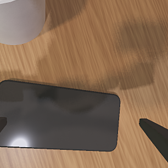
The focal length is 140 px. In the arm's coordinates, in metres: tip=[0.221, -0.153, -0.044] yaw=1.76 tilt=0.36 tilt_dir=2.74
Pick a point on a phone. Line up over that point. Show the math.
Phone: at (56, 117)
Going straight down, the gripper lands at: (64, 112)
Offset right in the picture ≈ -0.010 m
Offset up in the picture ≈ -0.005 m
Picture right, in the arm's axes = (cos(yaw), sin(yaw)) = (cos(1.76), sin(1.76)) = (-0.188, 0.982)
Picture up, in the arm's axes = (-sin(yaw), cos(yaw)) = (-0.982, -0.188)
Move = offset right × picture right + offset up × picture up = -0.010 × (-0.188, 0.982) + (-0.005) × (-0.982, -0.188) = (0.007, -0.009) m
Target = tip + move = (0.221, -0.153) + (0.007, -0.009) = (0.228, -0.162) m
Distance to move = √(0.007² + (-0.009)²) = 0.011 m
Lined up before the move (within 0.02 m)? 0.011 < 0.02, so yes
